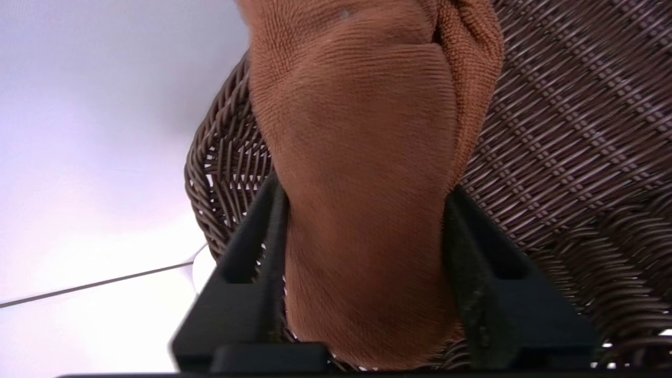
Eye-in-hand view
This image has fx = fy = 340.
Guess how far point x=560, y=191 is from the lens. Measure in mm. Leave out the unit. 177
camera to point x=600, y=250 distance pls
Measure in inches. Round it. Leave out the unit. 6
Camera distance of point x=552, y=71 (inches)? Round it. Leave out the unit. 7
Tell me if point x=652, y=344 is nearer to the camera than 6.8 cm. No
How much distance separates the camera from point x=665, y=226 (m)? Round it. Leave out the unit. 0.14
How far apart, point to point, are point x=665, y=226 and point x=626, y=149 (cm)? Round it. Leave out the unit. 4
